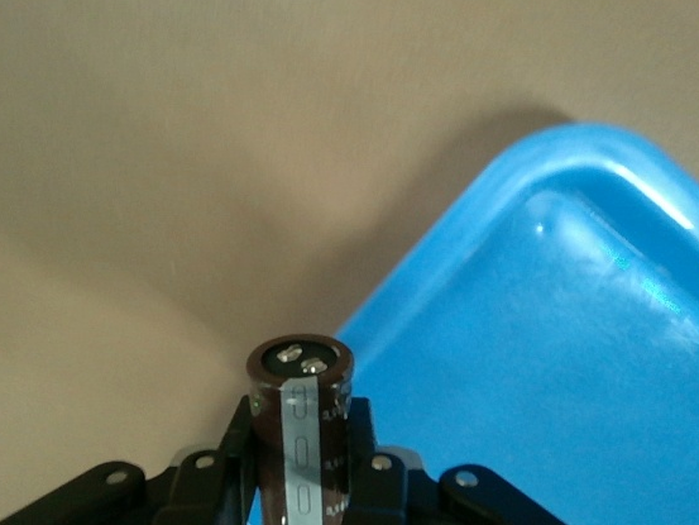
Determine whether pixel (x=641, y=518) is positioned at a distance of less than 410 mm from the camera. True or false? -> True.
Find the distance between pixel (x=268, y=244) and pixel (x=654, y=200). [mm] Leave out the unit. -> 138
Calculate the distance from pixel (x=680, y=123) to pixel (x=641, y=518). [mm] Leave out the unit. -> 170
i need the depth for pixel (x=124, y=259)
[mm] Leave out the unit. -> 212
